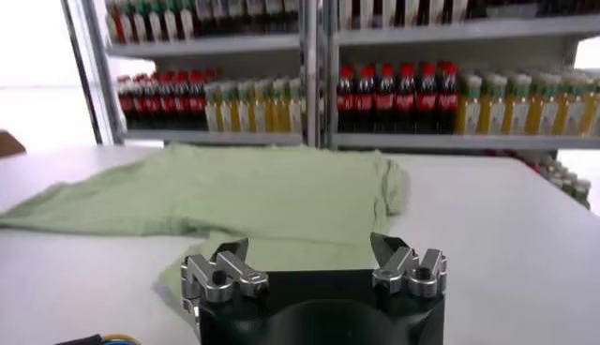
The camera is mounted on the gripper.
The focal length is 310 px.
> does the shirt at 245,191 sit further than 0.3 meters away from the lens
Yes
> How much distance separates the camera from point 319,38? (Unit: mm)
1029
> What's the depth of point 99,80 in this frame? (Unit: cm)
208.2
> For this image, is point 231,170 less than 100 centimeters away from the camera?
Yes
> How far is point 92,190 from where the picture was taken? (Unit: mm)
553
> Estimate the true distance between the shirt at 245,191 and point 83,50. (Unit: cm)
222.9
